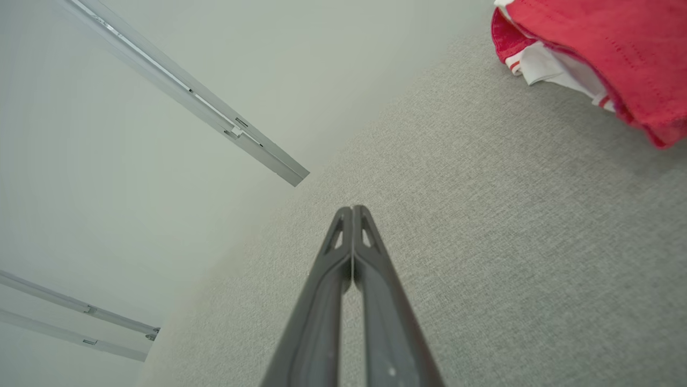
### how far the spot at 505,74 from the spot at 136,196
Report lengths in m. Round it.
0.97

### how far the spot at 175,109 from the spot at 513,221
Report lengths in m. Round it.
0.78

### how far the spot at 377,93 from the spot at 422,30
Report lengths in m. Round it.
0.18

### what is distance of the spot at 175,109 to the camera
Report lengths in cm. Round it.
67

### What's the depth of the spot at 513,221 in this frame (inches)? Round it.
7

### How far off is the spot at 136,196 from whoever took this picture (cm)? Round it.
80

